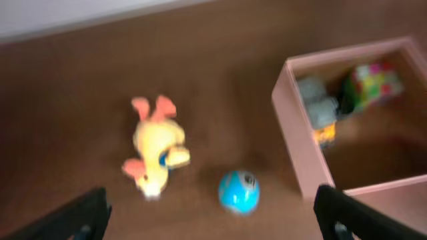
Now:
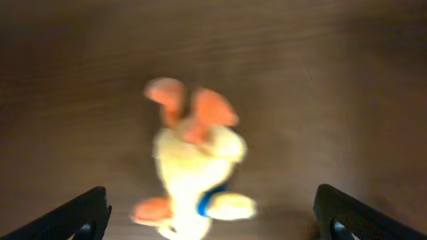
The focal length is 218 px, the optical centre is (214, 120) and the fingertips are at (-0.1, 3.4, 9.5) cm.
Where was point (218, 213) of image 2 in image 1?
[171, 160]
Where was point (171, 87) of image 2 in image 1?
[142, 100]
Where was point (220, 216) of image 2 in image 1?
[173, 162]
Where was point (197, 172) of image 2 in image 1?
[159, 138]
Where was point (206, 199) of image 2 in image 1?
[164, 154]
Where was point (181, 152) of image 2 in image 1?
[149, 129]
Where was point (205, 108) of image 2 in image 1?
[162, 105]
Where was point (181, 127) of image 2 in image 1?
[149, 118]
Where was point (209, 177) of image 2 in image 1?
[165, 141]
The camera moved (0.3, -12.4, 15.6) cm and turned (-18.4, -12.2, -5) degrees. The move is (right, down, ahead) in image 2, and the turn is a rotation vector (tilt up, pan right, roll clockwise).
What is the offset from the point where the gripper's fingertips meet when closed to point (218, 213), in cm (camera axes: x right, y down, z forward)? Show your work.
Same point in image 1: (171, 160)
Lens distortion: small
Without the rotation = (171, 160) rotated by (18.4, 12.2, 5) degrees = (218, 87)
Disparity in y = 87 - 213 = -126 px
Pixels from centre = 87 - 120 = -33 px
Depth = (focal length * move down - pixels from centre * move ahead) / disparity = (218 * (-12.4) - (-33) * 15.6) / (-126) = (-2703.2 - (-514.8)) / (-126) = -2188.4 / (-126) = 17.4 cm
Right of the camera = (x - centre x) * depth / focal length = (218 - 214) * 17.4 / 218 = 0.3 cm
Down from the camera = (y - centre y) * depth / focal length = (213 - 120) * 17.4 / 218 = 7.4 cm
Offset = (right, down, depth) - fingertips = (0.3, 7.4, 17.4) - (-0.1, 3.4, 9.5) = (0.4, 4.0, 7.9) cm
Between the fingers? no
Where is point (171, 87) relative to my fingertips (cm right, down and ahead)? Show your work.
Same point in image 1: (142, 100)
Lens distortion: small
Without the rotation = (142, 100) rotated by (18.4, 12.2, 5) degrees = (192, 23)
Disparity in y = 23 - 87 = -64 px
Pixels from centre = 23 - 120 = -97 px
Depth = (focal length * move down - pixels from centre * move ahead) / disparity = (218 * (-12.4) - (-97) * 15.6) / (-64) = (-2703.2 - (-1513.2)) / (-64) = -1190 / (-64) = 18.6 cm
Right of the camera = (x - centre x) * depth / focal length = (171 - 214) * 18.6 / 218 = -3.7 cm
Down from the camera = (y - centre y) * depth / focal length = (87 - 120) * 18.6 / 218 = -2.8 cm
Offset = (right, down, depth) - fingertips = (-3.7, -2.8, 18.6) - (-0.1, 3.4, 9.5) = (-3.6, -6.2, 9.1) cm
Between the fingers? no
